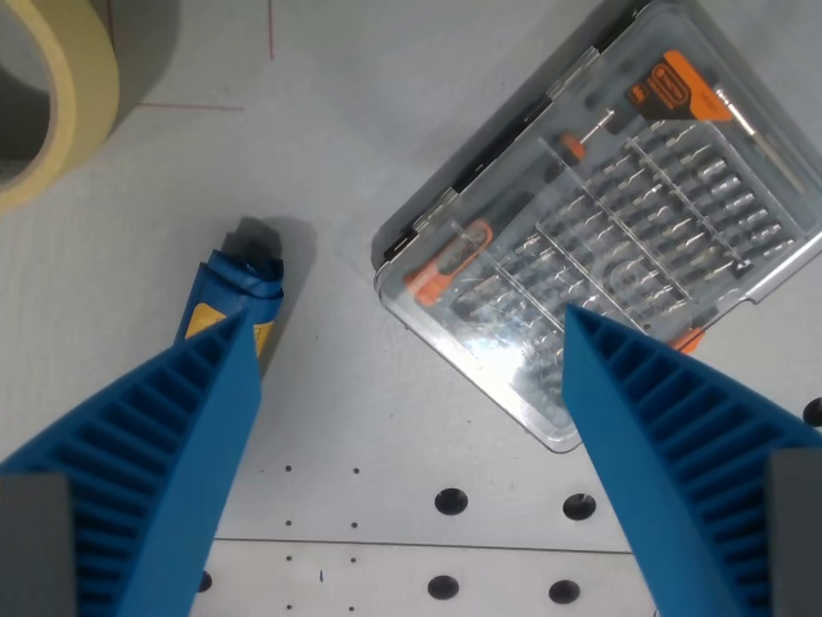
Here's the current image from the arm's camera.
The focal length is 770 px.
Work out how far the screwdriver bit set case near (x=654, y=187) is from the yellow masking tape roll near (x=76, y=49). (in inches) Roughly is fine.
about 9 inches
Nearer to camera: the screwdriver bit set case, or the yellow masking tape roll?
the yellow masking tape roll
